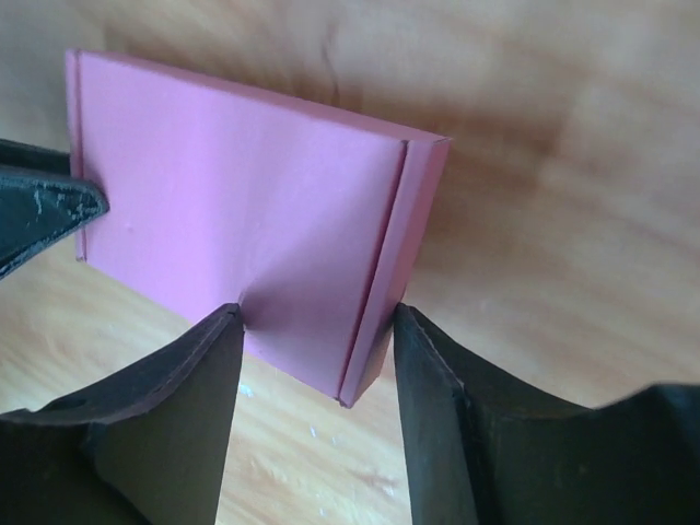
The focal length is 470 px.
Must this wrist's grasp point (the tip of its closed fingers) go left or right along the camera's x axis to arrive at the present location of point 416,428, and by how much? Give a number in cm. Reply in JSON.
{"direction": "right", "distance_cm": 3.2}

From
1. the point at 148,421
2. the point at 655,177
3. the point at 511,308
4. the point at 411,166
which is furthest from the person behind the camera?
the point at 511,308

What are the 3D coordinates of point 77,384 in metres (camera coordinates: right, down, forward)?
(-0.165, 0.074, 0.270)

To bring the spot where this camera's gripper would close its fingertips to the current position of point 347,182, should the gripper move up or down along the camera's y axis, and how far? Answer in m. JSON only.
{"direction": "up", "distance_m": 0.037}

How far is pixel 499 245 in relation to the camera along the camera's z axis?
0.508 feet

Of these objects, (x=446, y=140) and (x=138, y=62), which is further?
(x=138, y=62)

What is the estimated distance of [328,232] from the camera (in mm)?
124

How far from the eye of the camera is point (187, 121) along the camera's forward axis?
134mm

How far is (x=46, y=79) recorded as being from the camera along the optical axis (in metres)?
0.187

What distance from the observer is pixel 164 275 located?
157mm

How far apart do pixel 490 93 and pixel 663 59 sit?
1.62 inches

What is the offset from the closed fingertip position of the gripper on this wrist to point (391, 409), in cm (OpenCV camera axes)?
(3.4, 4.4, 4.9)

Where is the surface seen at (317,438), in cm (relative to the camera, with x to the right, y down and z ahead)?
(-1.5, 8.2, 21.9)

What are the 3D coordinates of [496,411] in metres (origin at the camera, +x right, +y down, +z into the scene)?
(0.020, 0.021, 0.066)

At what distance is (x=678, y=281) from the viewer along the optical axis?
14.2 cm

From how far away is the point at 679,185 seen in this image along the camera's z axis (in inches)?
5.21

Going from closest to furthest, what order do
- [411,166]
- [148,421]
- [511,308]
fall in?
[148,421] → [411,166] → [511,308]

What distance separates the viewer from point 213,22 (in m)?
0.155

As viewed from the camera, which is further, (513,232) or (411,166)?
(513,232)

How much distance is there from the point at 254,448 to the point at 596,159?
19.9 cm

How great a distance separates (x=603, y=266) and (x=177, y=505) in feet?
0.434

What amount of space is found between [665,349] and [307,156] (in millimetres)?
125

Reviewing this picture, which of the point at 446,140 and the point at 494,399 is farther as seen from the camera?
the point at 446,140

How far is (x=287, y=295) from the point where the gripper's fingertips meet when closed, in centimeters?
1.4

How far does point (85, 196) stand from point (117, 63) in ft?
0.148

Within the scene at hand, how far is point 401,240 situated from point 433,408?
4.2 cm

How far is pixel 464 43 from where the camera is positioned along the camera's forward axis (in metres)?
0.134
